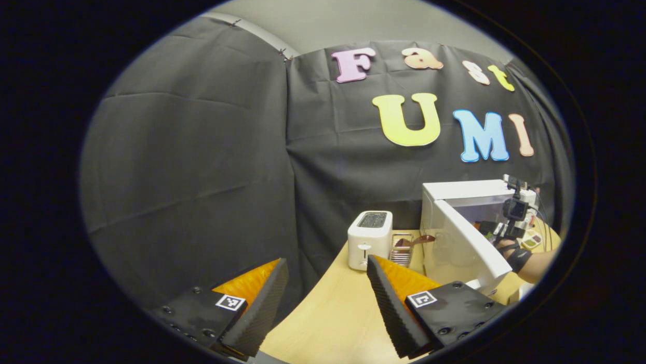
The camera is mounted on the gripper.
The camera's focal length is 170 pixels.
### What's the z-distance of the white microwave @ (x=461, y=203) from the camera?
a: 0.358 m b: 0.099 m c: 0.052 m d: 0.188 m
a: 0.358 m

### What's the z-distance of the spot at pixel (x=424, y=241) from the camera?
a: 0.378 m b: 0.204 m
a: 0.378 m

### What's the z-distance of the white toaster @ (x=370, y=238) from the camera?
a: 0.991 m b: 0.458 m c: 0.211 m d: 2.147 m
b: 0.458 m

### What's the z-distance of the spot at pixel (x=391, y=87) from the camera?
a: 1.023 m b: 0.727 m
b: 0.727 m

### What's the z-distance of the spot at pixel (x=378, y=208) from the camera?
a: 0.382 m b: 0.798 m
b: 0.798 m

